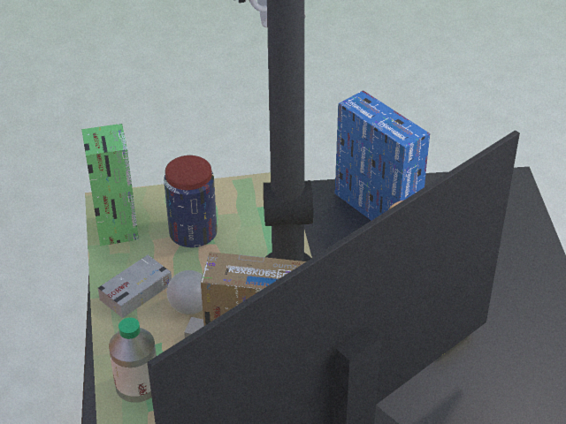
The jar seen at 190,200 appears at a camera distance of 1.82 m.
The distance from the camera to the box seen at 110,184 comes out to 1.81 m.
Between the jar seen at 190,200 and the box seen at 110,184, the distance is 0.13 m.
